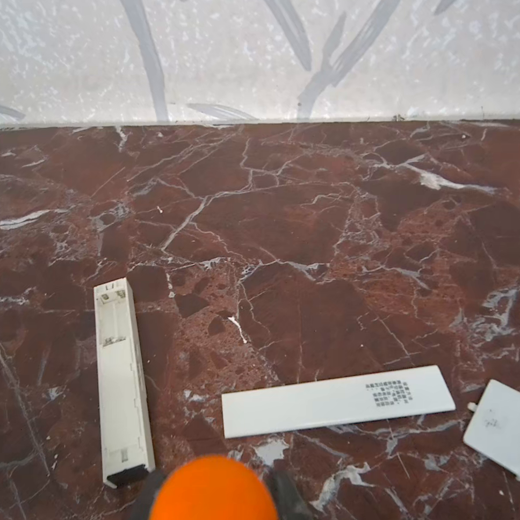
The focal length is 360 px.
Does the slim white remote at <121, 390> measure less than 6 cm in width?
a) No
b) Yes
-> b
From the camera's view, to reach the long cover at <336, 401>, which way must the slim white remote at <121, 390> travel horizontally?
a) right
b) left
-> a
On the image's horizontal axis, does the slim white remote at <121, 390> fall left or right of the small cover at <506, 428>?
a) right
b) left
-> b
